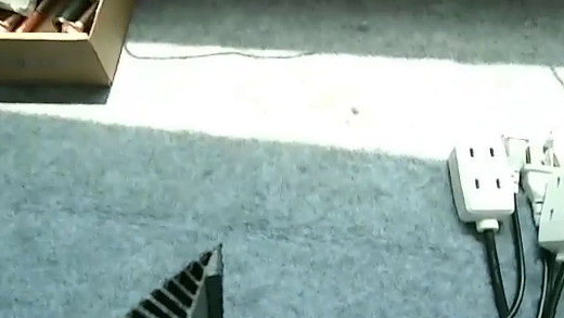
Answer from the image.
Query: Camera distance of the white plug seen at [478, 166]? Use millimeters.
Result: Roughly 295 millimeters.
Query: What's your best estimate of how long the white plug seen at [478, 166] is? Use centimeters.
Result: Roughly 5.3 centimeters.
